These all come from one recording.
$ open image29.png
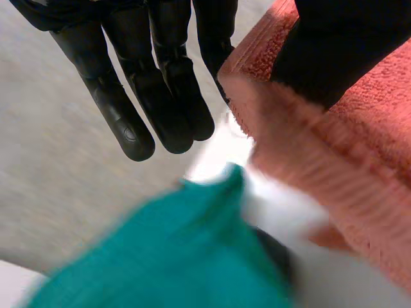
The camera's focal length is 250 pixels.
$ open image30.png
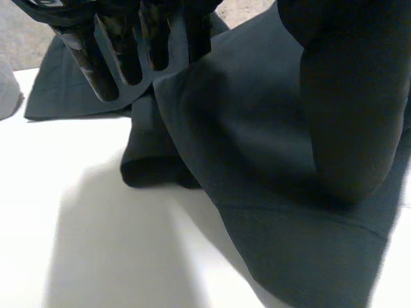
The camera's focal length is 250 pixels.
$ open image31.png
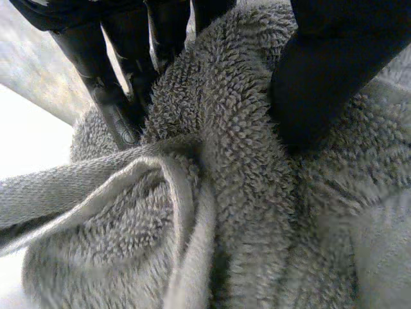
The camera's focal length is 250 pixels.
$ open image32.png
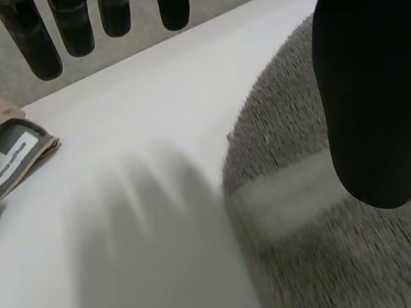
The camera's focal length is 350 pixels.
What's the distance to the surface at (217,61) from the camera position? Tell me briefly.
Depth: 428mm.
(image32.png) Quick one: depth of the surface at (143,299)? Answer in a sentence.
It's about 169mm away.
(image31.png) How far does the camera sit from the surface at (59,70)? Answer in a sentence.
That's 433mm.
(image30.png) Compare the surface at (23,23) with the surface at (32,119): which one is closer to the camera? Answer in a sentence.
The closer one is the surface at (32,119).
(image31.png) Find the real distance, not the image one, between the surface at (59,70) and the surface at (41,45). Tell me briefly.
approx 46mm
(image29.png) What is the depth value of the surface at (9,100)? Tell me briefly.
463mm or so.
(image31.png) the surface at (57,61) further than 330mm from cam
Yep.
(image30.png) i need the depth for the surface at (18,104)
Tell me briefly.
Maybe 319mm.
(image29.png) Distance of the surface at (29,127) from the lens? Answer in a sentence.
The camera is 479mm from the surface at (29,127).
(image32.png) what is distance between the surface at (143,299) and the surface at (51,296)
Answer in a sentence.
They're about 58mm apart.
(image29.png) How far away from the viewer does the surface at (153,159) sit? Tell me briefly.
Roughly 579mm.
